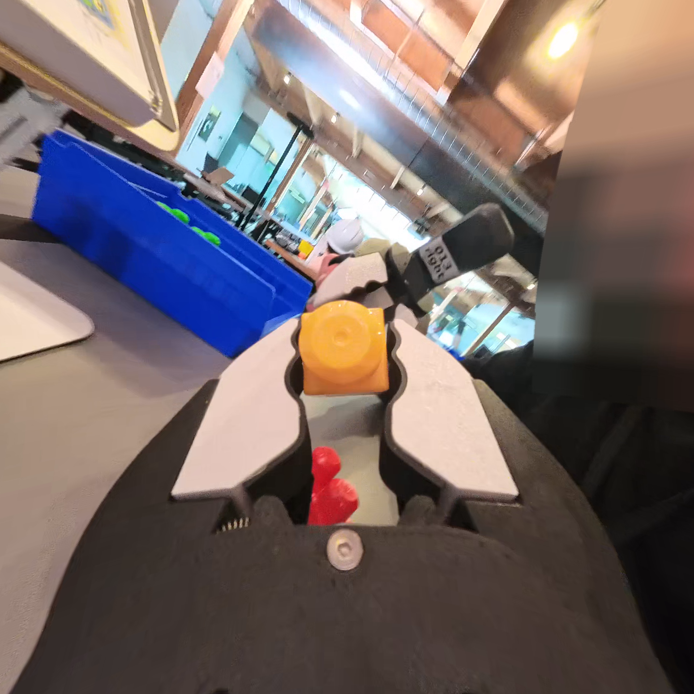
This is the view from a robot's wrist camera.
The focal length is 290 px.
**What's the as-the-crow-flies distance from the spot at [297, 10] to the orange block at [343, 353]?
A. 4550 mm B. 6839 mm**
A

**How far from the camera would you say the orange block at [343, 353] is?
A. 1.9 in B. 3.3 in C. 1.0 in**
B

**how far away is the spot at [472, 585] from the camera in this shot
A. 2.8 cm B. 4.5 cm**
B

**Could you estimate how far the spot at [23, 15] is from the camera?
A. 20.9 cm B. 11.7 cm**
B

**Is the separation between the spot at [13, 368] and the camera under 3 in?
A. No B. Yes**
A

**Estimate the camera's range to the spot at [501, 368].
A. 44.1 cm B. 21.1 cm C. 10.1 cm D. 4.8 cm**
A

